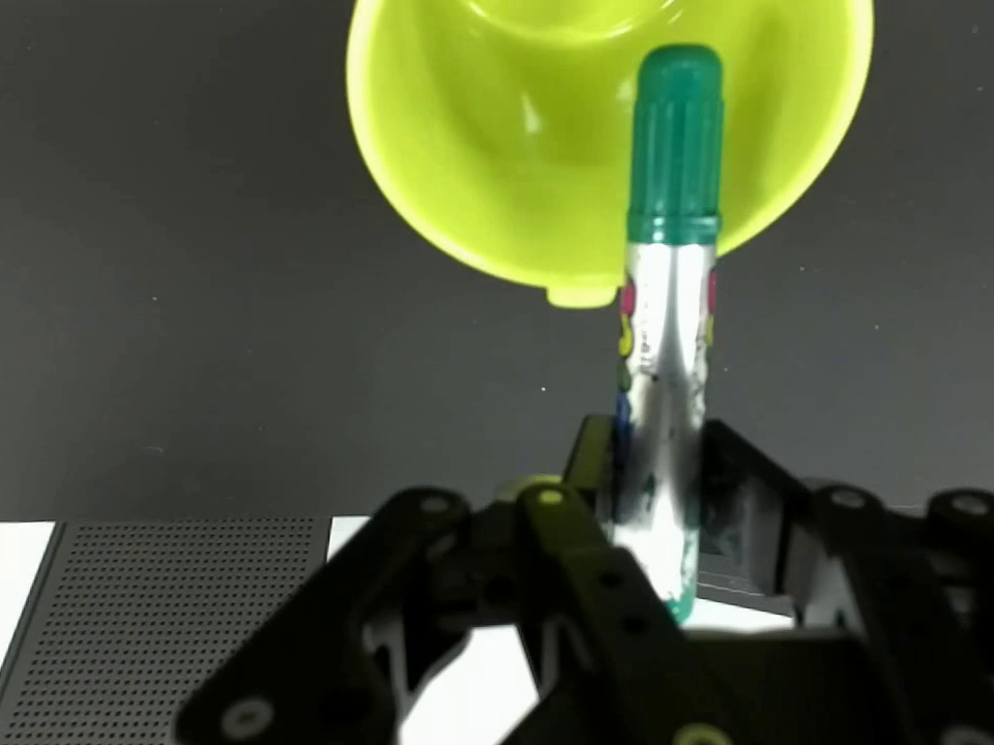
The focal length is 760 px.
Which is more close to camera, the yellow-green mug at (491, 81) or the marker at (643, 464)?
The marker

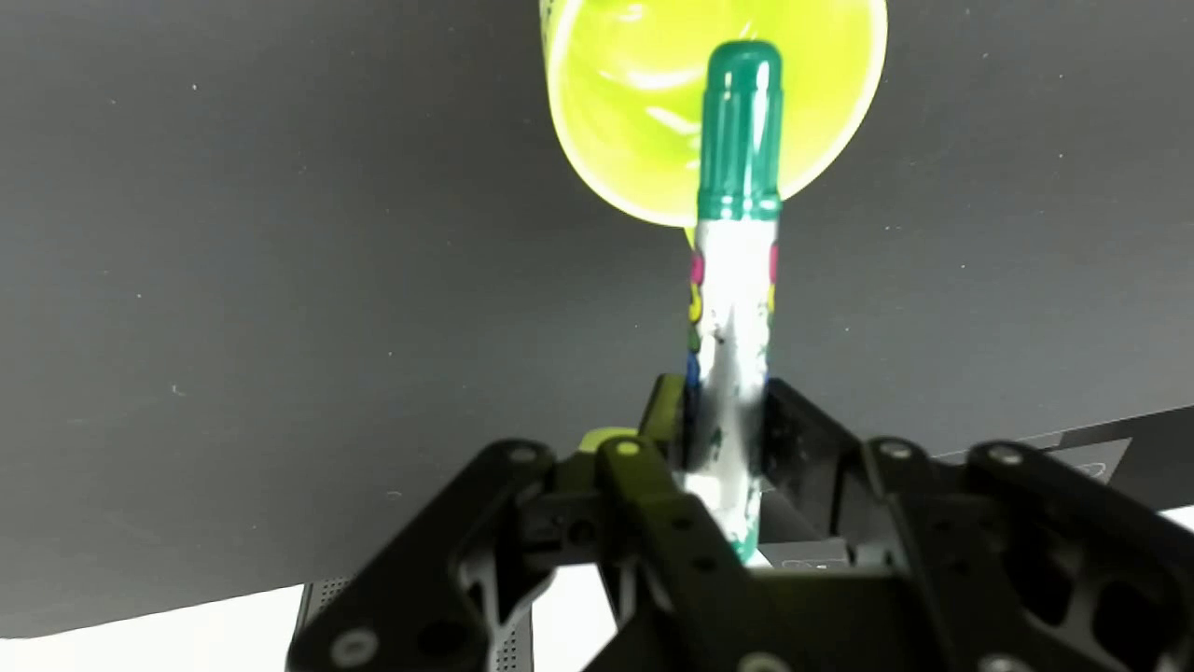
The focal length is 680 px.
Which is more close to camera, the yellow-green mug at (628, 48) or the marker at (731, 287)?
The marker

